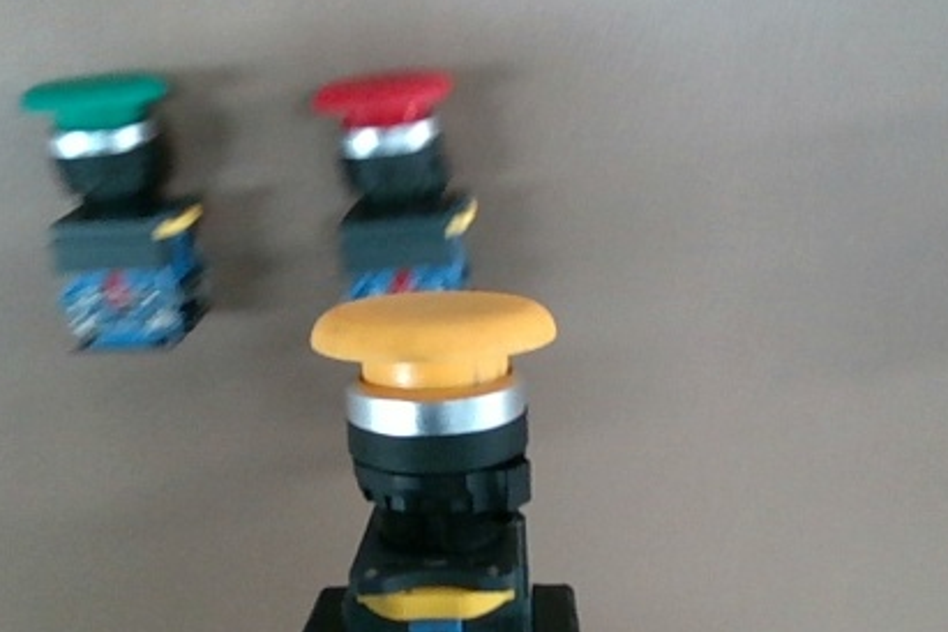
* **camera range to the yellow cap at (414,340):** 14 centimeters
